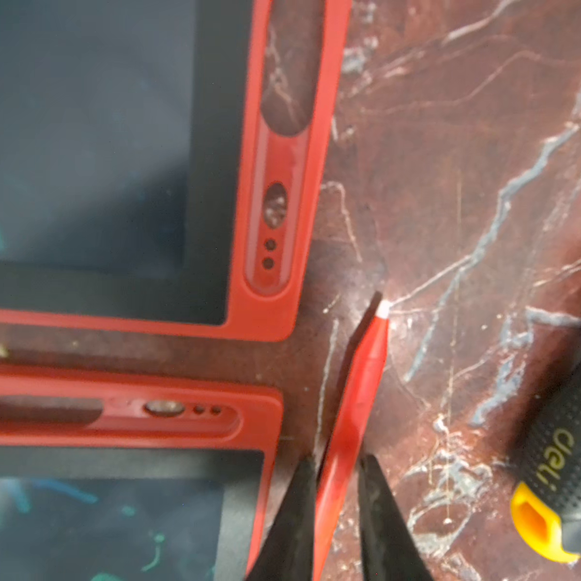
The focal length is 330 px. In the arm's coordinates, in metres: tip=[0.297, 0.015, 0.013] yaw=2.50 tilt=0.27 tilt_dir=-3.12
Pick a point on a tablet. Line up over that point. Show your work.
Tablet: at (98, 192)
Spot straight below the gripper: (338, 472)
Offset right in the image ≈ -0.046 m
Offset up in the image ≈ 0.074 m
Image right, in the arm's axes = (cos(yaw), sin(yaw)) = (cos(2.50), sin(2.50)) = (-0.801, 0.598)
Image up, in the arm's axes = (-sin(yaw), cos(yaw)) = (-0.598, -0.801)
Move = offset right * image right + offset up * image up = -0.046 * (-0.801, 0.598) + 0.074 * (-0.598, -0.801) = (-0.007, -0.087) m
Goal = tip + move = (0.297, 0.015) + (-0.007, -0.087) = (0.290, -0.072) m
Length of the move = sqrt((-0.007)^2 + (-0.087)^2) = 0.087 m
Lined up already (within 0.02 m)? 0.087 >= 0.02, so no
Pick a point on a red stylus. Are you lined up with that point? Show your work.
Red stylus: at (368, 359)
Spot straight below the gripper: (338, 472)
Offset right in the image ≈ 0.007 m
Offset up in the image ≈ 0.035 m
Image right, in the arm's axes = (cos(yaw), sin(yaw)) = (cos(2.50), sin(2.50)) = (-0.801, 0.598)
Image up, in the arm's axes = (-sin(yaw), cos(yaw)) = (-0.598, -0.801)
Move = offset right * image right + offset up * image up = 0.007 * (-0.801, 0.598) + 0.035 * (-0.598, -0.801) = (-0.027, -0.024) m
Goal = tip + move = (0.297, 0.015) + (-0.027, -0.024) = (0.270, -0.009) m
Length of the move = sqrt((-0.027)^2 + (-0.024)^2) = 0.036 m
Lined up (within 0.02 m)? 0.036 >= 0.02, so no
